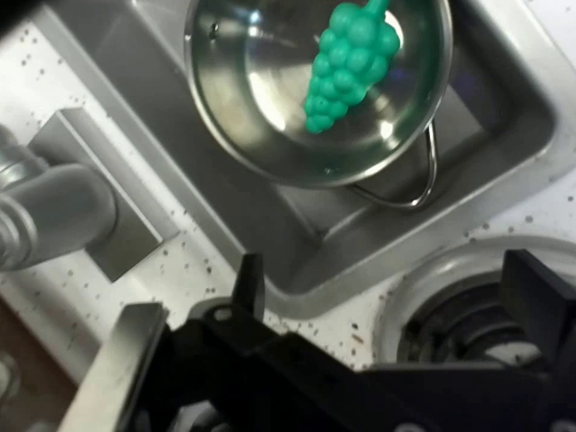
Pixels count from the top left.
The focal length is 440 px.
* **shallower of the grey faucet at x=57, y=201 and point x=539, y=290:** Point x=539, y=290.
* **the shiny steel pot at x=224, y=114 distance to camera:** 24 cm.
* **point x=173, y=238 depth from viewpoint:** 28 cm.
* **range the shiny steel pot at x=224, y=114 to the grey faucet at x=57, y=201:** 9 cm.
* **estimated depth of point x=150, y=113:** 26 cm.
